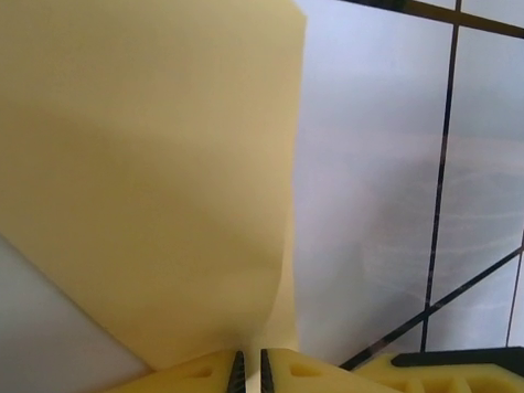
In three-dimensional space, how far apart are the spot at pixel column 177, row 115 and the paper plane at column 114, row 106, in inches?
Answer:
0.5 inches.
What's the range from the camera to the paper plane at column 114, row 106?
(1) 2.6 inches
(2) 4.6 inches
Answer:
1
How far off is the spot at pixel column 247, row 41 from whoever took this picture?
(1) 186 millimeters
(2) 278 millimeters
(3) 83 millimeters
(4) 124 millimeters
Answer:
3
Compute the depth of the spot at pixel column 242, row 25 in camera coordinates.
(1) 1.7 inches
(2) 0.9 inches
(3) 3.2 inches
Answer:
3
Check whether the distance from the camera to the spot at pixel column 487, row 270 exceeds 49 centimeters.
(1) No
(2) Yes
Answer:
1
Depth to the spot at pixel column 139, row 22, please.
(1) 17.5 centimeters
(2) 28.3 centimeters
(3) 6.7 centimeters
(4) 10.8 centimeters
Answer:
3
